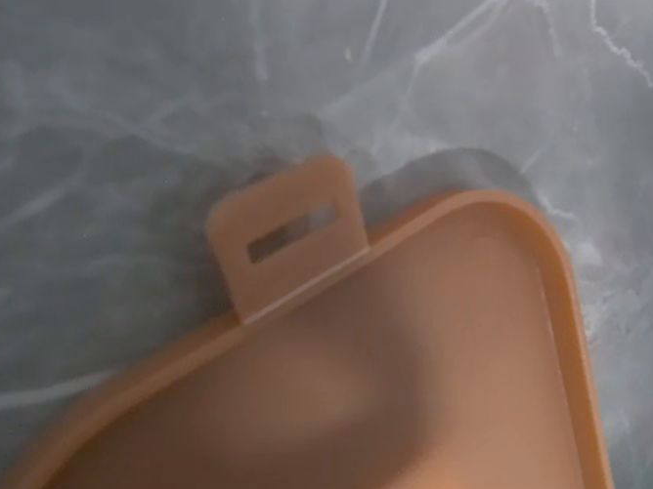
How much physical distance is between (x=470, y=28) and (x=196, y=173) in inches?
1.95

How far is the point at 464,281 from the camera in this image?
0.11 metres

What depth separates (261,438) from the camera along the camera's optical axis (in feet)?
0.30

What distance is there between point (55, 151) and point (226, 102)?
0.02m

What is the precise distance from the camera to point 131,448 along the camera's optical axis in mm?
82

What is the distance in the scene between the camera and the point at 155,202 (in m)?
0.08

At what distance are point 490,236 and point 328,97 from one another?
0.130 feet

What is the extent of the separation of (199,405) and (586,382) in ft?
0.27

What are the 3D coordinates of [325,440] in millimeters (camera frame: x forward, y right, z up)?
(99, 0, -27)

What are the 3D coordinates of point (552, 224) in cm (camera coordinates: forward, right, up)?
(12.3, 4.5, 0.4)

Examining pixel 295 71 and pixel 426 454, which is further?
pixel 426 454

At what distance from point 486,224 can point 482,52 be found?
0.03 metres

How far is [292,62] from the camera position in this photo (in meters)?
0.09

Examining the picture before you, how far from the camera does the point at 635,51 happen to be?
0.13 m

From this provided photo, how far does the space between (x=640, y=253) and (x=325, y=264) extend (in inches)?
3.59

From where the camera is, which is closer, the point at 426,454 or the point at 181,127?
the point at 181,127

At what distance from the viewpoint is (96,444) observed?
80mm

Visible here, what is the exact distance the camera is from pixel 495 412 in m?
0.12

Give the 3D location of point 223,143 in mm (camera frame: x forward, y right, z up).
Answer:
(83, -12, 12)

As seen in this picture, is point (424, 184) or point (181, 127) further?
point (424, 184)

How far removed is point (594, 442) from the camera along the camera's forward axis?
13.7 centimetres
